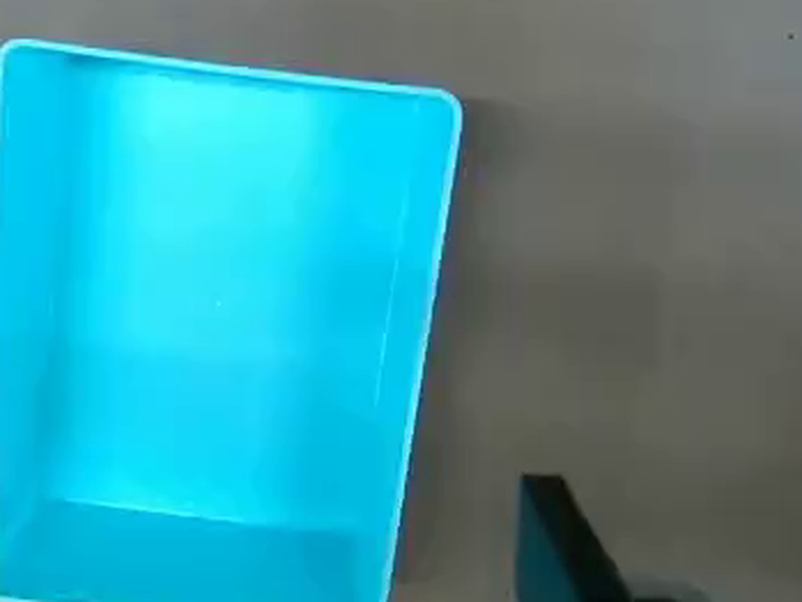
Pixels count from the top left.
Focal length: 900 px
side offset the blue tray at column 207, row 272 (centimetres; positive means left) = 6.2
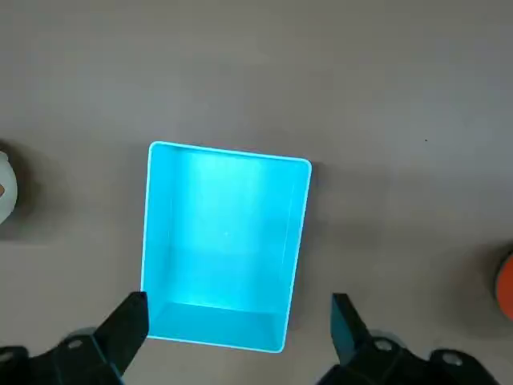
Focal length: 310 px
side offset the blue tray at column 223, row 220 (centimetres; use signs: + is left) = 6.2
